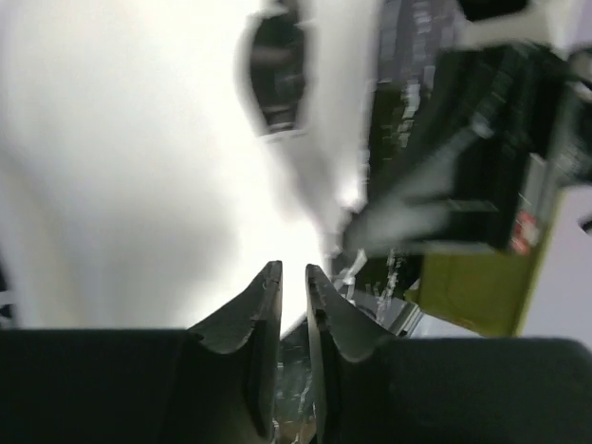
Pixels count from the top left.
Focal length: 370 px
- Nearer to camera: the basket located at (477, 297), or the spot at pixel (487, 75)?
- The spot at pixel (487, 75) is closest.
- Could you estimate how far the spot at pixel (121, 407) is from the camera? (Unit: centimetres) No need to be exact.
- Maybe 3 cm.
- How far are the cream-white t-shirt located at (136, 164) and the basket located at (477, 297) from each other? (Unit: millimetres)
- The distance is about 539 mm.
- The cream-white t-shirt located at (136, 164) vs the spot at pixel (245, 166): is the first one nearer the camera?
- Yes
